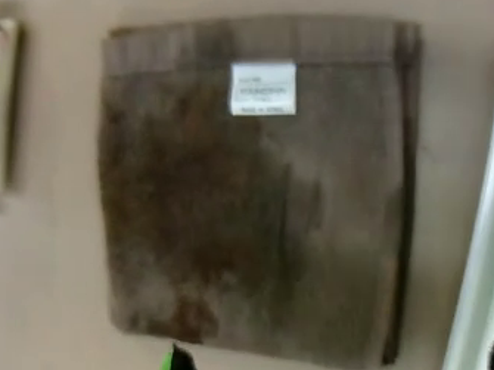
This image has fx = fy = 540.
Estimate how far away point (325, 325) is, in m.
0.250
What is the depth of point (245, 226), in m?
0.254
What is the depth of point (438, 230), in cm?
24.1
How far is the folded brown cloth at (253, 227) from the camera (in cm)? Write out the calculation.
Physical span ≈ 16.3 cm
Endpoints: (248, 351), (263, 16)
Span in pixels = √((263 - 248)² + (351 - 16)²) = 335 px
Distance = focal length × physical span / span in pixels = 540 × 16.3 / 335 = 26.3 cm
